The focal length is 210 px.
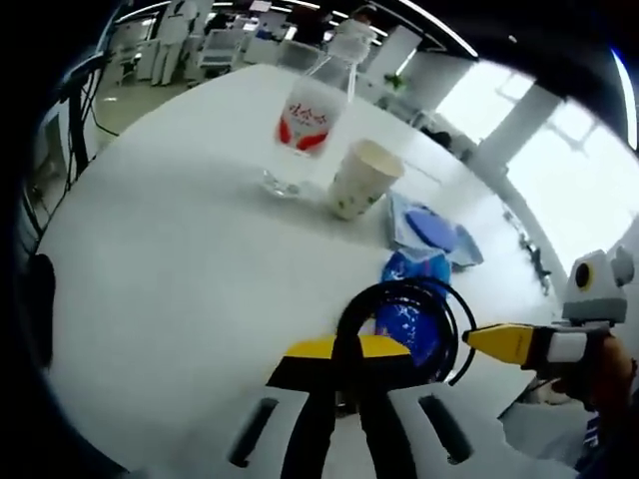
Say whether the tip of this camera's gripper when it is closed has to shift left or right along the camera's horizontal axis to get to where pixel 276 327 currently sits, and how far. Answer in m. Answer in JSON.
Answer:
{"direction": "left", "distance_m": 0.046}

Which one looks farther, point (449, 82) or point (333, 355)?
point (449, 82)

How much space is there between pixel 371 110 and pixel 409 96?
2852 millimetres

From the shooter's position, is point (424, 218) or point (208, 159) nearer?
point (208, 159)

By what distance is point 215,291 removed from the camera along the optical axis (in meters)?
0.137

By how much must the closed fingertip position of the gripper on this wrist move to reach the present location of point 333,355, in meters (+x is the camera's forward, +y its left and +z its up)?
(-0.038, 0.001, 0.001)

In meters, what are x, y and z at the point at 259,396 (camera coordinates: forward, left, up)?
(0.054, 0.027, -0.050)

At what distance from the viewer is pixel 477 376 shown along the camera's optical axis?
0.201 metres

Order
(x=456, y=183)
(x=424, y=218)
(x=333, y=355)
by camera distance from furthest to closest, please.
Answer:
(x=456, y=183), (x=424, y=218), (x=333, y=355)

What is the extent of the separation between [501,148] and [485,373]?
122.10 inches

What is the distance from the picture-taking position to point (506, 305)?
34.9cm

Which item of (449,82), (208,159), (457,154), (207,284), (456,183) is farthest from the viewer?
(449,82)

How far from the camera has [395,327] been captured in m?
0.173

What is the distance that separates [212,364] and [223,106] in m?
0.416

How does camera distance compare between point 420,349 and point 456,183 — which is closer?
point 420,349

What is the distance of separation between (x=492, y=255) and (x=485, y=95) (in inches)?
144.67

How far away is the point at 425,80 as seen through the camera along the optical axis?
3.490 m

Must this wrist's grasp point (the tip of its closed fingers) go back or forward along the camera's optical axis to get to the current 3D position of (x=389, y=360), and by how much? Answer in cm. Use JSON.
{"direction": "back", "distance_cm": 4.5}

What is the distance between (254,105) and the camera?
1.112 feet

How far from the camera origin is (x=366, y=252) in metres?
0.235

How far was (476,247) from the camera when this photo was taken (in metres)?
0.335

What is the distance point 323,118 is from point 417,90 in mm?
5293

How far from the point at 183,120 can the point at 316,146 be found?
0.261 metres

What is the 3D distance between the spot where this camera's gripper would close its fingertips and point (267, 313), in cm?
5.9

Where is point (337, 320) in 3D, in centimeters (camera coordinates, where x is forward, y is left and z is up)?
(17.3, 0.3, -6.4)

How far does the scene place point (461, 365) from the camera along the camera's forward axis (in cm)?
20.0

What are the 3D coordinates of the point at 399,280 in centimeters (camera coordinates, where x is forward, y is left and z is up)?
(18.9, -5.4, -3.2)
